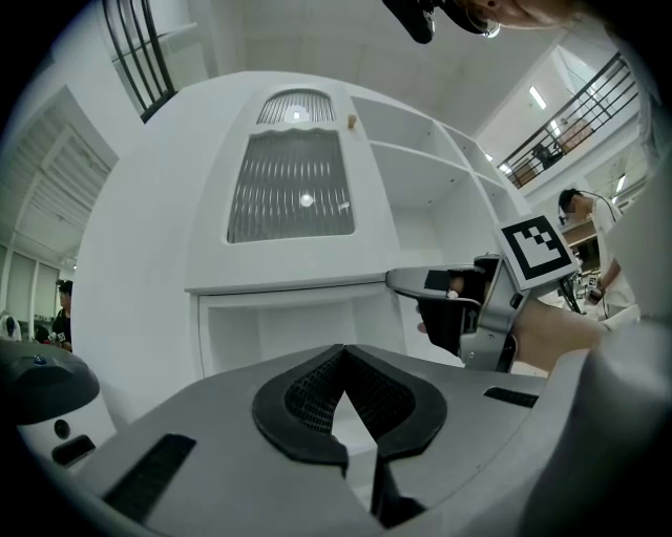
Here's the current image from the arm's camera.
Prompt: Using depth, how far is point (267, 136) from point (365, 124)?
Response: About 44.8cm, straight-line.

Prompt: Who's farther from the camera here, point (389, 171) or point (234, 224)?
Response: It would be point (389, 171).

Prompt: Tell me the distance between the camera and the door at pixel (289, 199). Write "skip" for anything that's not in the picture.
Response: Roughly 22.7cm.

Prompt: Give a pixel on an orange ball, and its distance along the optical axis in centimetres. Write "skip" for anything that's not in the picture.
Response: skip

